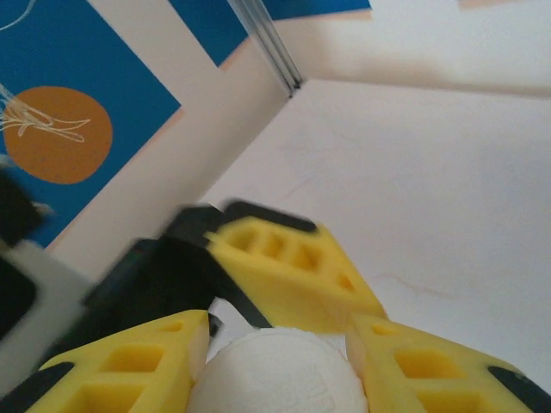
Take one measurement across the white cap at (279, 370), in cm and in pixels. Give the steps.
Actual span ≈ 3.4 cm
Edges: (204, 370), (352, 370)
Apparent span = 352 − 204 = 148 px
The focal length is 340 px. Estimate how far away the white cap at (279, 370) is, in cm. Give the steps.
Depth = focal length × actual span / apparent span = 340 × 3.4 / 148 = 7.8 cm
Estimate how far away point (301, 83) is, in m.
0.783
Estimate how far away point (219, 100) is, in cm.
70.8
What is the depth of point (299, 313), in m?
0.122
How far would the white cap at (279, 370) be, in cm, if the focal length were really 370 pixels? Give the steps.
Depth = focal length × actual span / apparent span = 370 × 3.4 / 148 = 8.5 cm
